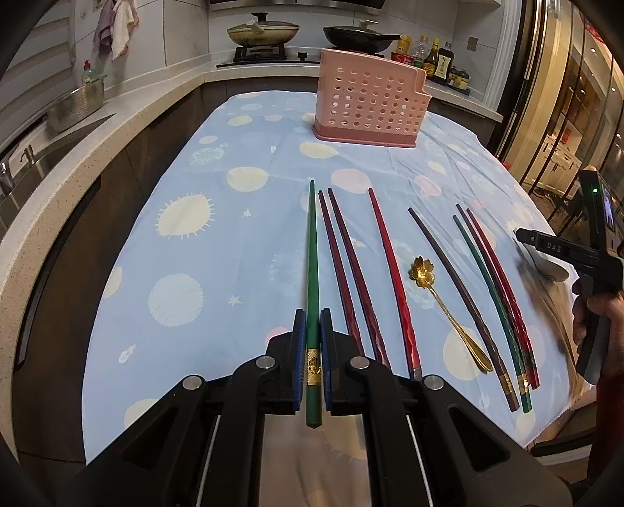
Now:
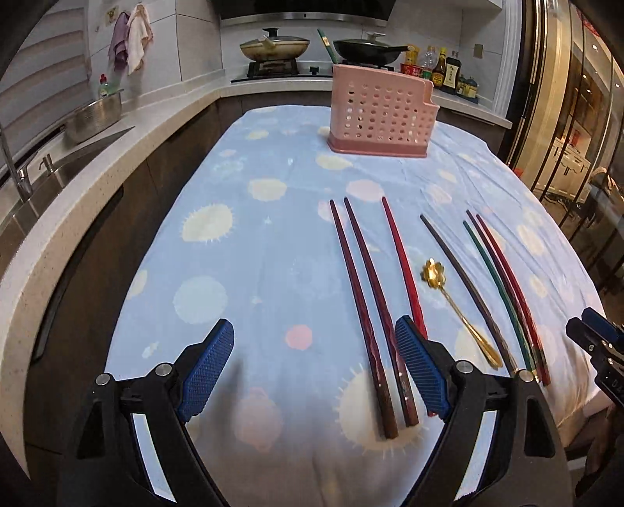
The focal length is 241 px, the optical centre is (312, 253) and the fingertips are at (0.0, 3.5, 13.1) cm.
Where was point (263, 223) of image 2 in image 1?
[243, 215]
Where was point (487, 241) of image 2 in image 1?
[477, 237]
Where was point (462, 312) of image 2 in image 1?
[451, 313]
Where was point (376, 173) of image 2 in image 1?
[363, 163]
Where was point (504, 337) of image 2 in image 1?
[494, 340]
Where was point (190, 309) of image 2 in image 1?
[165, 309]
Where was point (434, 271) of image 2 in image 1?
[423, 269]
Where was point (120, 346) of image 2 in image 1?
[97, 350]
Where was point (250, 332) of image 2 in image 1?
[227, 334]
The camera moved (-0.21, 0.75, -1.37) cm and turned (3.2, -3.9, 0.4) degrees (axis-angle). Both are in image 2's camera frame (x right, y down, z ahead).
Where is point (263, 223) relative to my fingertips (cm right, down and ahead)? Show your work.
Match in image 1: (243, 215)
Lens distortion: small
With the camera's turn undone = (243, 215) rotated by (-3.2, 3.9, -0.4) degrees = (261, 230)
Shift in y = 230 − 223 = 7 px, too small to triangulate
Depth ≈ 24.4 cm
Right of the camera = (x − centre x) × depth / focal length = (263 − 312) × 24.4 / 241 = -5.0 cm
Down from the camera = (y − centre y) × depth / focal length = (223 − 253) × 24.4 / 241 = -3.0 cm
Offset = (right, down, depth) − fingertips = (-5.0, -3.0, 24.4) − (0.0, 3.5, 13.1) = (-5.0, -6.5, 11.3) cm
Between the fingers? no
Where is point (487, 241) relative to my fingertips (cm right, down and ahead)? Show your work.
Match in image 1: (477, 237)
Lens distortion: too large to triangulate
Depth ≈ 24.0 cm
Right of the camera ≈ 21.6 cm
Down from the camera ≈ -1.5 cm
Offset = (right, down, depth) − fingertips = (21.6, -1.5, 24.0) − (0.0, 3.5, 13.1) = (21.6, -5.0, 10.9) cm
Between the fingers? no
